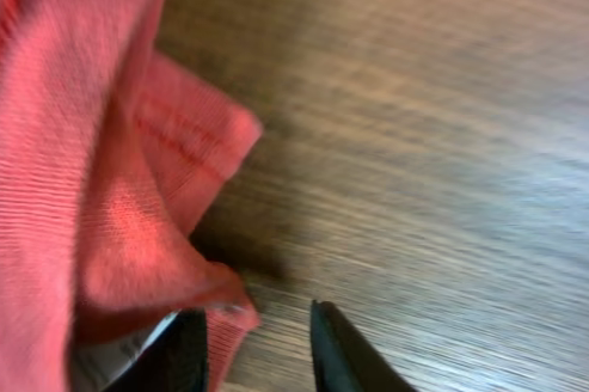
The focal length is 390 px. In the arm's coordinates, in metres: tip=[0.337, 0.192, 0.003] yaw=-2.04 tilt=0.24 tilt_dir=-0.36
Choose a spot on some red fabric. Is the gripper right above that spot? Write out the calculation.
Red fabric: pixel (68, 147)
Where the gripper would land: (268, 291)
Error right in the image ≈ -0.050 m
Error up in the image ≈ 0.041 m
Image right, in the arm's axes = (cos(yaw), sin(yaw)) = (cos(-2.04), sin(-2.04)) = (-0.452, -0.892)
Image up, in the arm's axes = (-sin(yaw), cos(yaw)) = (0.892, -0.452)
Move = error right × image right + error up × image up = -0.050 × (-0.452, -0.892) + 0.041 × (0.892, -0.452) = (0.059, 0.026) m
New position = tip + move = (0.337, 0.192) + (0.059, 0.026) = (0.396, 0.218) m
Distance to move = √(0.059² + 0.026²) = 0.064 m
Lined up (within 0.02 m)? 0.064 ≥ 0.02, so no
